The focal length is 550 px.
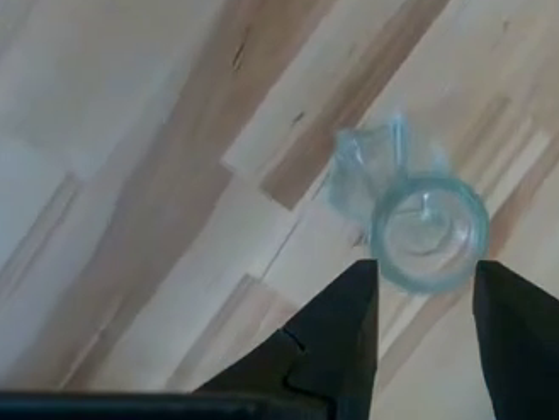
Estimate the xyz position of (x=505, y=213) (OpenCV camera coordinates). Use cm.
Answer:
(12.1, 0.2, 28.0)

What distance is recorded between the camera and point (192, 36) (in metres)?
0.276

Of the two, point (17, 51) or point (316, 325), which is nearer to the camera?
point (316, 325)

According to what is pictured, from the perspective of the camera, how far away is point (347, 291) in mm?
88

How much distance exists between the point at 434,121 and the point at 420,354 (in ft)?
0.423

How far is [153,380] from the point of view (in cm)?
31.5

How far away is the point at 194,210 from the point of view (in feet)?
0.963

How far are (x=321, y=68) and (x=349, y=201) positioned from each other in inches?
2.71

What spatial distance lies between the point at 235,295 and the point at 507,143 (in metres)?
0.164

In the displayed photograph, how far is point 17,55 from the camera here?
11.20 inches

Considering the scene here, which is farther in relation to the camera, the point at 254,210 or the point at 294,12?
the point at 254,210

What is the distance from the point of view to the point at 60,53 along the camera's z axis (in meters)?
0.283

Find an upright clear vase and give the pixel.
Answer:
(427, 232)

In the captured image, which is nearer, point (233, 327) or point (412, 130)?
point (412, 130)

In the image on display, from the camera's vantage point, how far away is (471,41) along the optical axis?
0.264 metres

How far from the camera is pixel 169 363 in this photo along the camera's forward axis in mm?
312

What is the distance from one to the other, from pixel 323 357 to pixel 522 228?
0.815ft

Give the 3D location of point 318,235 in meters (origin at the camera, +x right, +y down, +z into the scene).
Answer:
(0.021, 0.013, 0.291)
